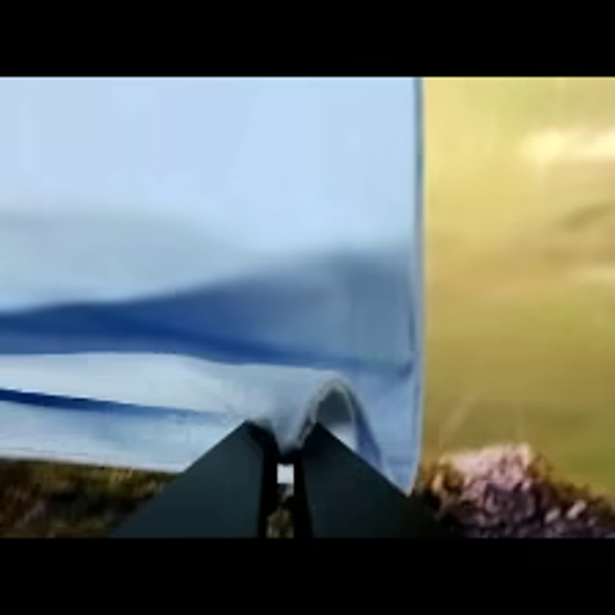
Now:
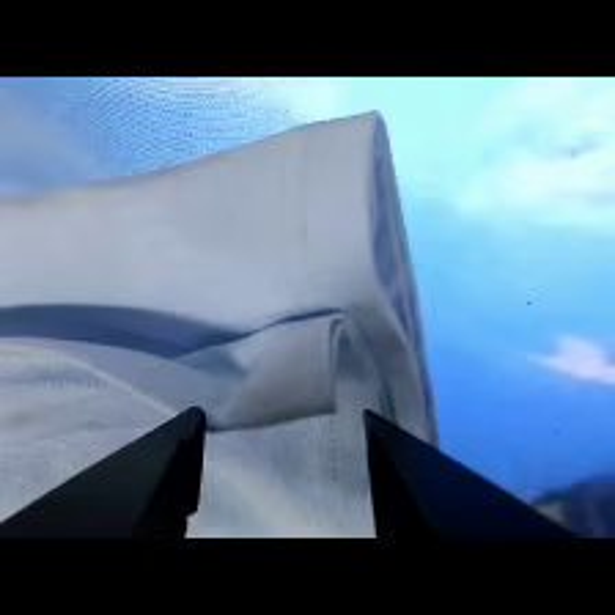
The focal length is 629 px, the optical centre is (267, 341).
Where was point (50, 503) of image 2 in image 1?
on the gripper
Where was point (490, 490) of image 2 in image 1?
on the gripper
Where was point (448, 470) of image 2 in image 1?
on the gripper
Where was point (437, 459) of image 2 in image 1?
on the gripper
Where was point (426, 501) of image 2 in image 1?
on the gripper
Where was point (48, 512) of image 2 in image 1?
on the gripper
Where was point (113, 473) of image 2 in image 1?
on the gripper
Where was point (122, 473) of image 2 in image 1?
on the gripper
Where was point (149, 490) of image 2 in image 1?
on the gripper
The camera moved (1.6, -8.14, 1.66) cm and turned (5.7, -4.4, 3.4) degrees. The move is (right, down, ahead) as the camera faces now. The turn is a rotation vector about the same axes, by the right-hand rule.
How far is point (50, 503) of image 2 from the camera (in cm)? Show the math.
Match in image 1: it moves with the camera, so can't triangulate
Depth ≈ 10.9 cm
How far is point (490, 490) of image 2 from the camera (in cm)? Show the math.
Match in image 1: it moves with the camera, so can't triangulate
Depth ≈ 11.5 cm
